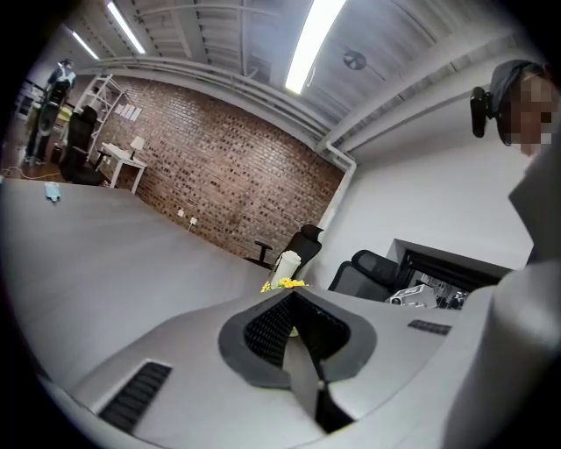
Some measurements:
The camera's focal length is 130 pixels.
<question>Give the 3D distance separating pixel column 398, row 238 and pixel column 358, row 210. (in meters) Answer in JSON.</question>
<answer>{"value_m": 0.73}</answer>
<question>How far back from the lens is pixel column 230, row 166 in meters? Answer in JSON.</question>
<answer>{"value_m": 1.80}</answer>
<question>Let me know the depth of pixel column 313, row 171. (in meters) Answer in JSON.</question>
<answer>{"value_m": 2.09}</answer>
